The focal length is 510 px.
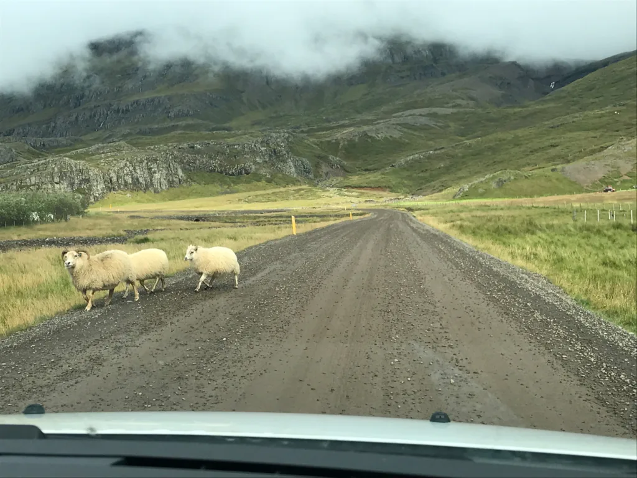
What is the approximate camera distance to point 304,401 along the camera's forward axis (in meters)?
5.92

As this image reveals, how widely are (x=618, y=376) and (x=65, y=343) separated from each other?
8.43 metres

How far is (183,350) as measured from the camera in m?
8.05

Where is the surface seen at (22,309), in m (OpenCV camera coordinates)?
(-6.62, 1.57, 11.50)

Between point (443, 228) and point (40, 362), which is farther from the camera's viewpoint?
point (443, 228)

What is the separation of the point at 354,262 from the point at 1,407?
13.9 meters

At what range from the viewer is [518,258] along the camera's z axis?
766 inches

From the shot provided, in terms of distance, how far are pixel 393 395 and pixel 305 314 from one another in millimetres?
4610

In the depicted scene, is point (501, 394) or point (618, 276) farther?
point (618, 276)

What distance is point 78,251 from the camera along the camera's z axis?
13.0m

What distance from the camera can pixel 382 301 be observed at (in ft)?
39.0

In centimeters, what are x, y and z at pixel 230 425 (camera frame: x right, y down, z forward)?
(-55, 116, 321)

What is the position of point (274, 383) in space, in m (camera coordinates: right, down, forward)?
(-0.56, 1.84, 6.57)

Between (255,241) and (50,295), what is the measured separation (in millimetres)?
16820

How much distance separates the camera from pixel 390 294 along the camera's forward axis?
503 inches

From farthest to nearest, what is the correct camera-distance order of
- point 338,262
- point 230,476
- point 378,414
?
point 338,262 → point 378,414 → point 230,476

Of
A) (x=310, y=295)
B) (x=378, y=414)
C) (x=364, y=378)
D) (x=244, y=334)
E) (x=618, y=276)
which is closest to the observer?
(x=378, y=414)

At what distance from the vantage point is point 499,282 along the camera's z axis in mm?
14102

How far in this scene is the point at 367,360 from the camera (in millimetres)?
7586

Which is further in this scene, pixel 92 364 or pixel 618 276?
pixel 618 276

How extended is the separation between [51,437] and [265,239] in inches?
1096

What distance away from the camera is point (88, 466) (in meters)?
2.37

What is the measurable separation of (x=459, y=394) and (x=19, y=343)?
7361 millimetres
